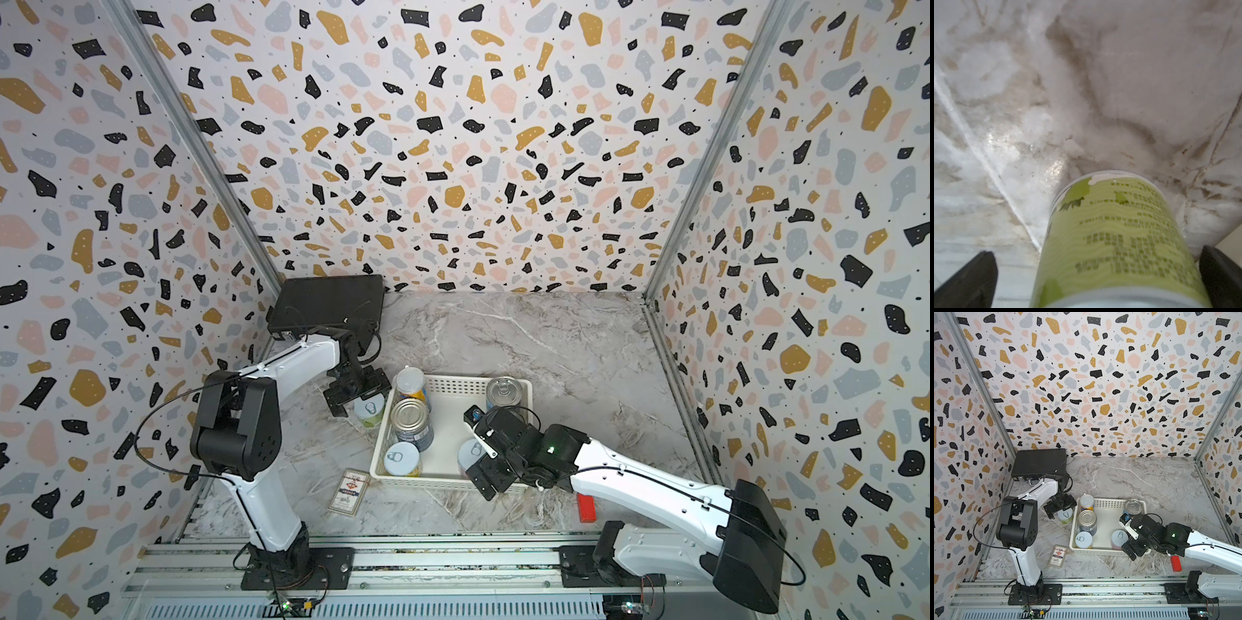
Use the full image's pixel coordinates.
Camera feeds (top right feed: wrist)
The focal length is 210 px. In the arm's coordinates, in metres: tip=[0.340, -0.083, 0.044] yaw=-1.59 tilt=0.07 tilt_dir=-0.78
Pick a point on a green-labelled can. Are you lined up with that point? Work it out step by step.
Green-labelled can: at (1114, 247)
Going straight down, the gripper lands at: (1095, 206)
Error right in the image ≈ 0.003 m
Error up in the image ≈ 0.027 m (measured in the arm's xy plane; from this camera angle, the point appears below the landing spot)
Image right, in the arm's axes = (cos(yaw), sin(yaw)) = (cos(-1.59), sin(-1.59)) = (-0.019, -1.000)
Image up, in the arm's axes = (-sin(yaw), cos(yaw)) = (1.000, -0.019)
Move = error right · image right + error up · image up = 0.003 · (-0.019, -1.000) + 0.027 · (1.000, -0.019) = (0.027, -0.004) m
Target = tip + move = (0.340, -0.083) + (0.027, -0.004) = (0.367, -0.087) m
Length of the move = √(0.027² + (-0.004)²) = 0.027 m
Lined up (within 0.02 m)? 0.027 ≥ 0.02, so no
